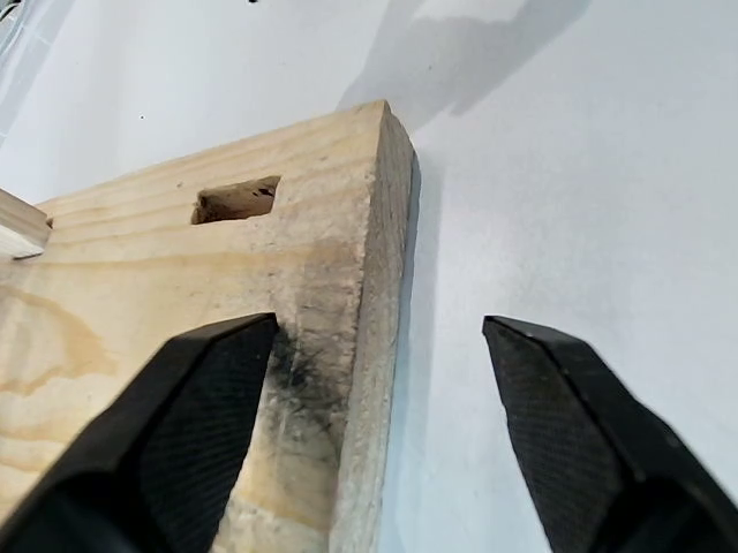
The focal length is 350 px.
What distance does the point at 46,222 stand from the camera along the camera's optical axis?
181 mm

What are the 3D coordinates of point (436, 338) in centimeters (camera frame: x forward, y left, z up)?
(11.7, -2.0, -1.2)

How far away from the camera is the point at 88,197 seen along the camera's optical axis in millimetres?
171

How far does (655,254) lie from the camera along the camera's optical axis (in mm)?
98

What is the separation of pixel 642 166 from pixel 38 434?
237 mm

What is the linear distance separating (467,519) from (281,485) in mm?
53

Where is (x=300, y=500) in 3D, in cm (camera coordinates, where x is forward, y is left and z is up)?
(8.6, 1.9, -4.9)

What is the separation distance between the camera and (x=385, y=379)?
0.331 feet

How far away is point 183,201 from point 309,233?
6.8 centimetres

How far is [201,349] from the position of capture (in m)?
0.068

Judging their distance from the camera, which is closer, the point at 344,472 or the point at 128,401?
the point at 128,401

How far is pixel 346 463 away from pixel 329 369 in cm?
2.3

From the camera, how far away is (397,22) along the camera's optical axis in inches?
6.30

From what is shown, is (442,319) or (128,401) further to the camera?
(442,319)

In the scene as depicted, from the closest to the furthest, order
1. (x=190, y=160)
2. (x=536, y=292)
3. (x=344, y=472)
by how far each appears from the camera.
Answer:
(x=344, y=472) → (x=536, y=292) → (x=190, y=160)

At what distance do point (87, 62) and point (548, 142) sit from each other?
0.391 m

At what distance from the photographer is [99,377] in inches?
5.18

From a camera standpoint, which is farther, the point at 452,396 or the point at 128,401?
the point at 452,396

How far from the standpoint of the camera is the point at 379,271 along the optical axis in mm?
98

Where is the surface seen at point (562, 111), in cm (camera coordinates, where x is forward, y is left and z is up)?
(11.8, -6.3, 6.4)

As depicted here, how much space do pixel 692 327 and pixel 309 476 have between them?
106 millimetres

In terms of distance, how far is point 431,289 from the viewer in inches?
4.79

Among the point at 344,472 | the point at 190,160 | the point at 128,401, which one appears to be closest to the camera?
the point at 128,401
